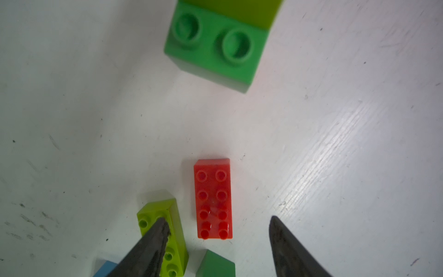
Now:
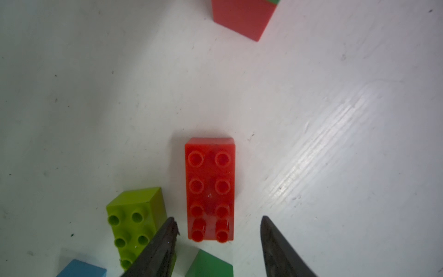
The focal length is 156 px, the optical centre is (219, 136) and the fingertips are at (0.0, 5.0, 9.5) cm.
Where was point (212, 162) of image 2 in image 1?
[213, 177]
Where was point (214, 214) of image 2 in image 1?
[216, 217]
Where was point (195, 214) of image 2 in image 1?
[202, 217]
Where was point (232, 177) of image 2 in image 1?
[229, 188]
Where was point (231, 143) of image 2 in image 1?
[227, 163]
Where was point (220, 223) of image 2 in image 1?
[221, 224]
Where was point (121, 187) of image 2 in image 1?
[146, 200]
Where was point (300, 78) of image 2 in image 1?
[276, 113]
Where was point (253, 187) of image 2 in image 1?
[247, 196]
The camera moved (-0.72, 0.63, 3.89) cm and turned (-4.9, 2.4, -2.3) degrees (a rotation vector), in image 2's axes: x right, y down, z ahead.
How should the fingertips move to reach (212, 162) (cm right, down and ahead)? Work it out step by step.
Same point in image 1: (213, 177)
Lens distortion: small
Without the rotation = (213, 177) rotated by (4.9, -2.4, 2.3) degrees = (205, 163)
Disparity in x = 205 - 212 = -7 px, too small to triangulate
Depth ≈ 9.7 cm
Right of the camera = (x - centre x) × depth / focal length = (212 - 219) × 9.7 / 156 = -0.4 cm
Down from the camera = (y - centre y) × depth / focal length = (162 - 136) × 9.7 / 156 = 1.6 cm
Offset = (right, down, depth) - fingertips = (-0.4, 1.6, 9.7) - (0.0, 5.0, 9.5) = (-0.4, -3.4, 0.2) cm
Would the fingertips close on that exact spot? no
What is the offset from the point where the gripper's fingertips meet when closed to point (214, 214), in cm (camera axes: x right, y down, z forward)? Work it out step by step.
Same point in image 1: (216, 217)
Lens distortion: small, but non-square pixels can throw off triangulation
Depth ≈ 10.3 cm
Right of the camera ≈ -0.3 cm
Down from the camera ≈ 4.9 cm
Offset = (right, down, depth) - fingertips = (-0.3, 4.9, 10.3) - (0.0, 5.0, 9.5) = (-0.3, -0.1, 0.8) cm
Would the fingertips close on that exact spot? maybe
